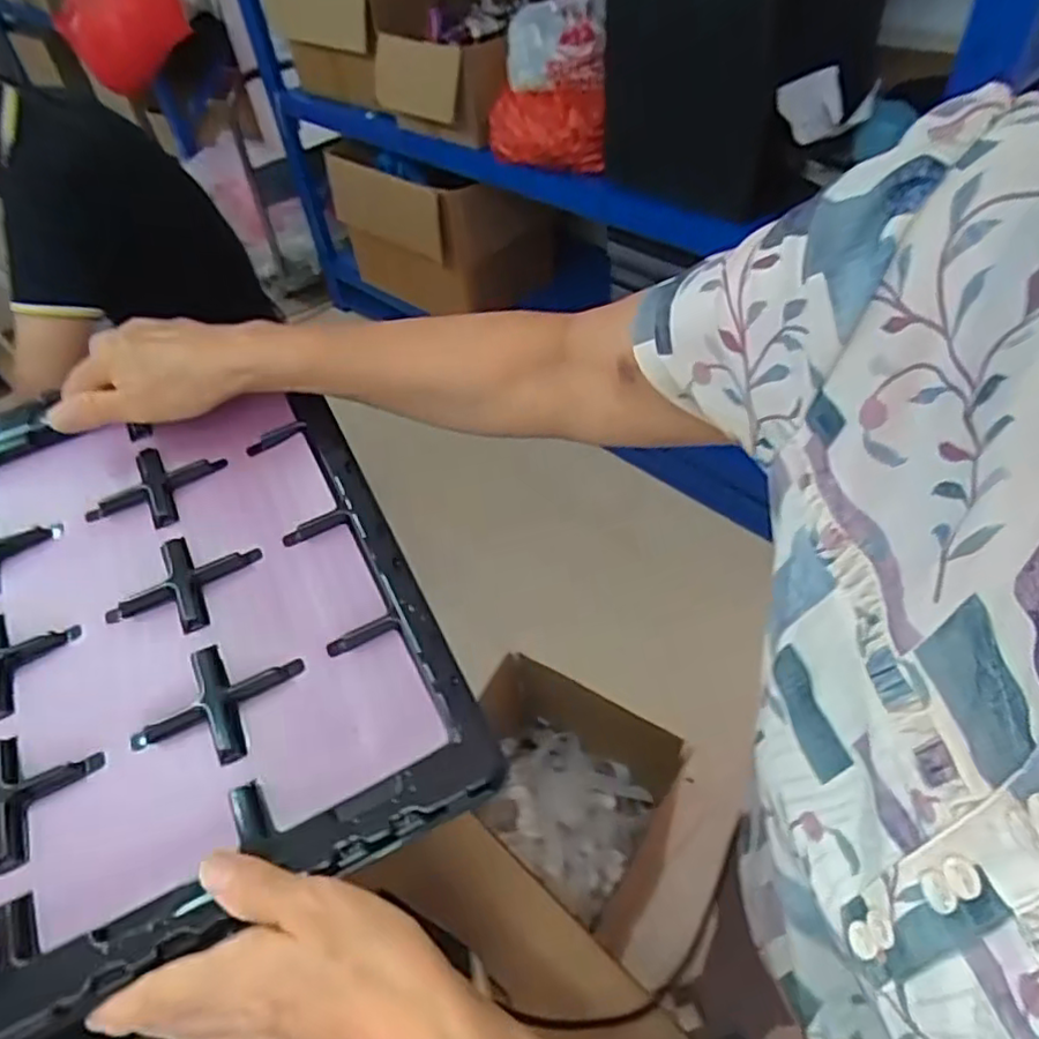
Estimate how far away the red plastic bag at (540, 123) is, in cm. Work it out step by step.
Edges: (488, 128), (604, 128)
Physical size ≈ 23.6 cm
Size in pixels = 604 - 488 = 116 px
Focal length ≈ 730 px
Distance = focal length · physical size / size in pixels = 730 · 23.6 / 116 = 148.5 cm
